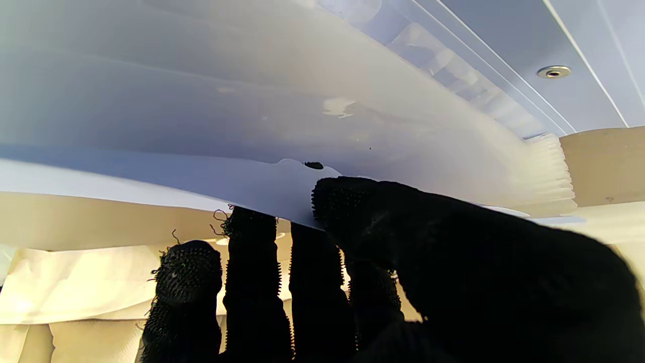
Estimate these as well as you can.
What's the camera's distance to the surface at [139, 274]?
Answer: roughly 53.6 cm
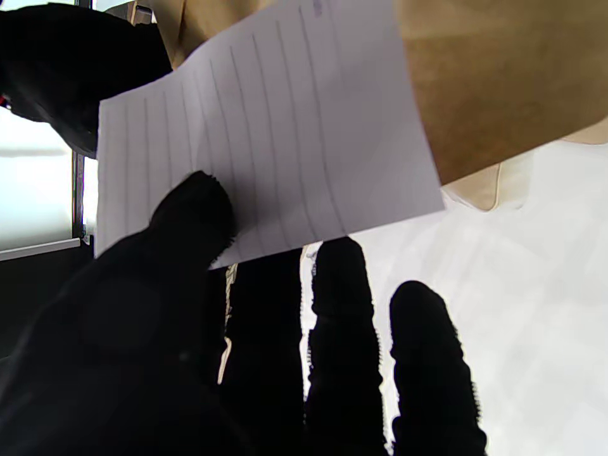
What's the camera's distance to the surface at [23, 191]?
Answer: roughly 279.5 cm
